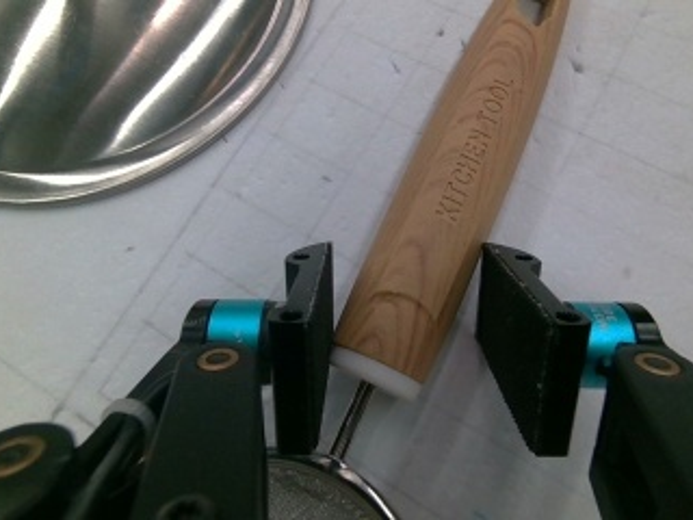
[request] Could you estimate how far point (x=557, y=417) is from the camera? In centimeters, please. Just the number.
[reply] 7.2
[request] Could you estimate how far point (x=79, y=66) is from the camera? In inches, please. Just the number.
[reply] 5.2
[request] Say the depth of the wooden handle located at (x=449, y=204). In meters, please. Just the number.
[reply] 0.099
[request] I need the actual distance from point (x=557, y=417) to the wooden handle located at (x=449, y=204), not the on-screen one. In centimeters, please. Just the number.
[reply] 4.7
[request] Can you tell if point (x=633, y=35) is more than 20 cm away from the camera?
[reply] no
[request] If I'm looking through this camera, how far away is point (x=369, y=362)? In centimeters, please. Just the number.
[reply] 9.1
